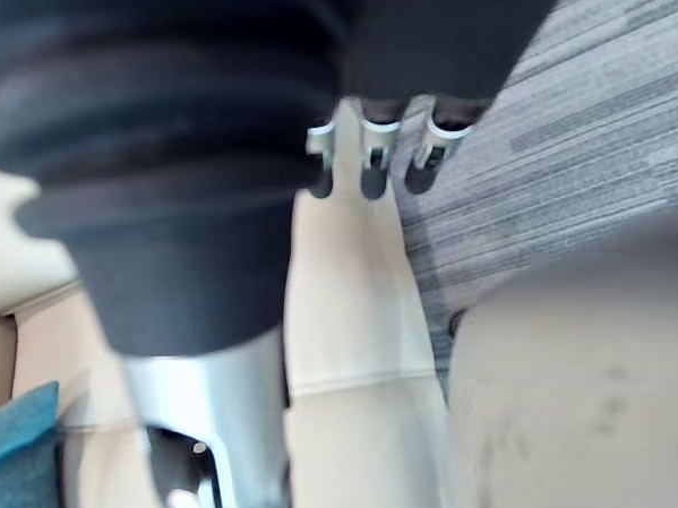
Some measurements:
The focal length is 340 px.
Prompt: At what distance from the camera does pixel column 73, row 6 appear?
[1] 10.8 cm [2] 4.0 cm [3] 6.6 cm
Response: 2

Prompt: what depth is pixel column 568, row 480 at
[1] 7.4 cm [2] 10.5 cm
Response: 2

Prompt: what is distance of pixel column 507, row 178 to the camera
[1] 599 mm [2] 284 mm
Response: 1

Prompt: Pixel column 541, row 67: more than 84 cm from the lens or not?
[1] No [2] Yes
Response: 1

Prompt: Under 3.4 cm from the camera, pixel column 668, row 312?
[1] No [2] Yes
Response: 1

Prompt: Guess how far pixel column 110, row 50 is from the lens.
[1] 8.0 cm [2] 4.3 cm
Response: 2

